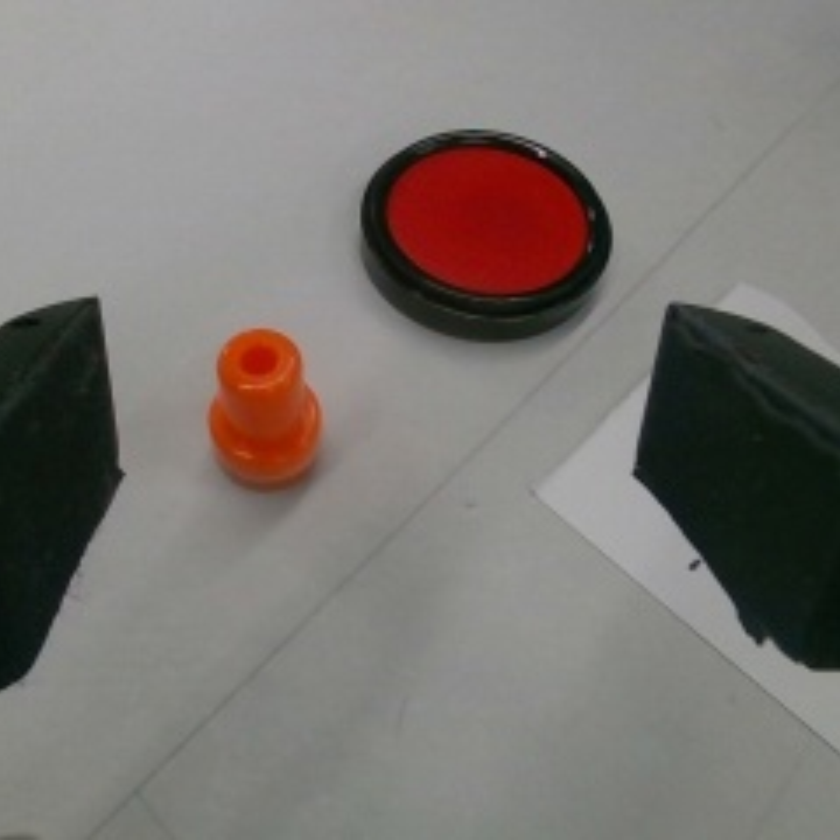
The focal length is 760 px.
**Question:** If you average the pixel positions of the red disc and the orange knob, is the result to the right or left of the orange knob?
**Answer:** right

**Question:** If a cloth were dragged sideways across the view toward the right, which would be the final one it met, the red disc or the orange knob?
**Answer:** the red disc

